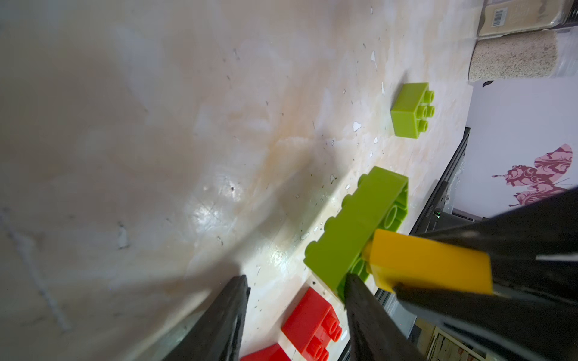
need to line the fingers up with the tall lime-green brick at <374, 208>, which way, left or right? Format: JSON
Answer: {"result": "right"}
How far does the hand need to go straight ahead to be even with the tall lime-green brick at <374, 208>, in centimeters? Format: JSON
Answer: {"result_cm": 1.9}
